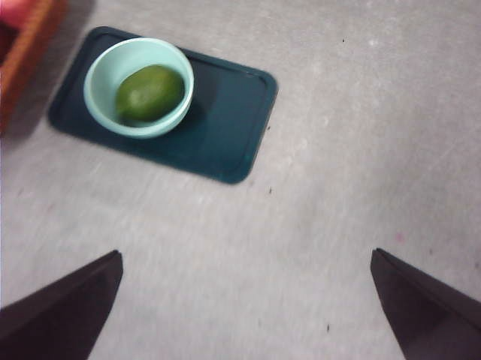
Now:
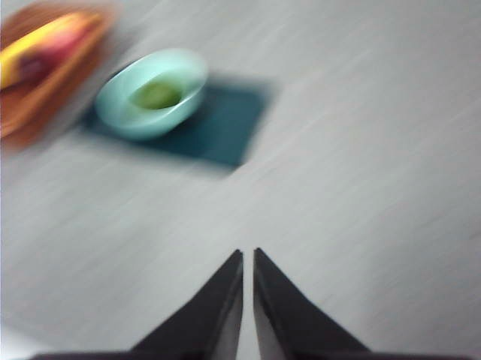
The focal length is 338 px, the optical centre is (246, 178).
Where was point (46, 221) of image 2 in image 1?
[42, 233]
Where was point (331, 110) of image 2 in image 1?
[350, 104]
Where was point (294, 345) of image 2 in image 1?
on the gripper
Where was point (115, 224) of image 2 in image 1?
[119, 240]
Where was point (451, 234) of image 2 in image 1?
[454, 263]
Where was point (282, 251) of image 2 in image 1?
[292, 276]
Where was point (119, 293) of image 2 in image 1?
[131, 316]
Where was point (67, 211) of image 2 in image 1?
[64, 221]
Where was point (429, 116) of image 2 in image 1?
[454, 120]
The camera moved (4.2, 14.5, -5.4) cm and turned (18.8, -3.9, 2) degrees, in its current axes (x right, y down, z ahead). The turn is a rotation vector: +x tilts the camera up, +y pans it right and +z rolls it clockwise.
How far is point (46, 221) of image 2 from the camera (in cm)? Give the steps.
Same point in image 1: (42, 233)
Lens distortion: small
Without the rotation = (42, 233) rotated by (-18.8, 3.9, -2) degrees = (55, 361)
Disparity in y = 361 − 221 = 140 px
Pixels from centre = 361 − 178 = 183 px
Depth = (focal length × move down − pixels from centre × move ahead) ÷ disparity = (338 × 14.5 − 183 × (-5.4)) ÷ 140 = (4901 − (-988.2)) ÷ 140 = 5889.2 ÷ 140 = 42.1 cm
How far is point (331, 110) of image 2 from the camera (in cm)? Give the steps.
Same point in image 1: (350, 104)
Lens distortion: small
Without the rotation = (350, 104) rotated by (-18.8, 3.9, -2) degrees = (373, 212)
Disparity in y = 212 − 110 = 102 px
Pixels from centre = 212 − 178 = 34 px
Depth = (focal length × move down − pixels from centre × move ahead) ÷ disparity = (338 × 14.5 − 34 × (-5.4)) ÷ 102 = (4901 − (-183.6)) ÷ 102 = 5084.6 ÷ 102 = 49.8 cm
